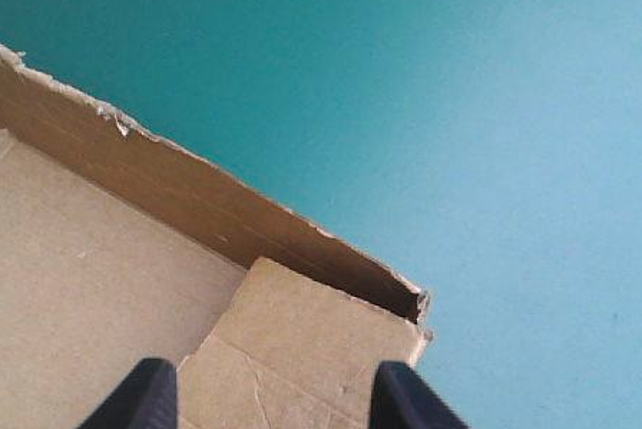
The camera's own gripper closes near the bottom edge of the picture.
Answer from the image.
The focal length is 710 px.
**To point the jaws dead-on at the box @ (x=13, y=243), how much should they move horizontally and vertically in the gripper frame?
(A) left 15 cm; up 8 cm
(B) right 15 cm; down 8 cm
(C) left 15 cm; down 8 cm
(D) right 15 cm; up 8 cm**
C

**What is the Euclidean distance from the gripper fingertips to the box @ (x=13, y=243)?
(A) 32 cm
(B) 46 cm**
A

